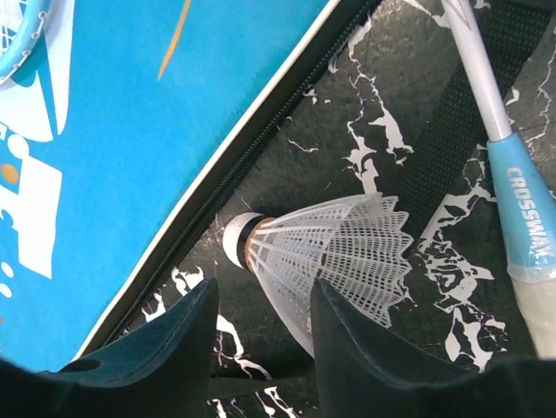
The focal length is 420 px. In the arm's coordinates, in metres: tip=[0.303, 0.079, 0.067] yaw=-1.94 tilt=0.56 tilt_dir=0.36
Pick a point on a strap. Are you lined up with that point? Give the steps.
Strap: pixel (515, 22)
Spot straight below the gripper: (280, 266)
Gap right in the picture ≈ 0.065 m
Gap up in the picture ≈ 0.086 m
Picture right, in the arm's axes = (cos(yaw), sin(yaw)) = (cos(-1.94), sin(-1.94)) = (-0.361, -0.933)
Picture up, in the arm's axes = (-sin(yaw), cos(yaw)) = (0.933, -0.361)
Move = gap right × picture right + gap up × picture up = 0.065 × (-0.361, -0.933) + 0.086 × (0.933, -0.361) = (0.057, -0.092) m
Target = tip + move = (0.303, 0.079) + (0.057, -0.092) = (0.360, -0.013) m
Distance to move = √(0.057² + (-0.092)²) = 0.108 m
Lined up (within 0.02 m)? 0.108 ≥ 0.02, so no
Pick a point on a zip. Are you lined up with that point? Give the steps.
Zip: pixel (217, 199)
Spot straight below the gripper: (280, 266)
Gap right in the picture ≈ -0.044 m
Gap up in the picture ≈ 0.010 m
Picture right, in the arm's axes = (cos(yaw), sin(yaw)) = (cos(-1.94), sin(-1.94)) = (-0.361, -0.933)
Picture up, in the arm's axes = (-sin(yaw), cos(yaw)) = (0.933, -0.361)
Move = gap right × picture right + gap up × picture up = -0.044 × (-0.361, -0.933) + 0.010 × (0.933, -0.361) = (0.025, 0.037) m
Target = tip + move = (0.303, 0.079) + (0.025, 0.037) = (0.328, 0.116) m
Distance to move = √(0.025² + 0.037²) = 0.045 m
Lined up (within 0.02 m)? 0.045 ≥ 0.02, so no
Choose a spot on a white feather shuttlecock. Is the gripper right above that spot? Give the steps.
White feather shuttlecock: pixel (340, 241)
Spot straight below the gripper: (280, 266)
Gap right in the picture ≈ 0.021 m
Gap up in the picture ≈ 0.011 m
Picture right, in the arm's axes = (cos(yaw), sin(yaw)) = (cos(-1.94), sin(-1.94)) = (-0.361, -0.933)
Picture up, in the arm's axes = (-sin(yaw), cos(yaw)) = (0.933, -0.361)
Move = gap right × picture right + gap up × picture up = 0.021 × (-0.361, -0.933) + 0.011 × (0.933, -0.361) = (0.003, -0.024) m
Target = tip + move = (0.303, 0.079) + (0.003, -0.024) = (0.306, 0.055) m
Distance to move = √(0.003² + (-0.024)²) = 0.024 m
Lined up (within 0.02 m)? 0.024 ≥ 0.02, so no
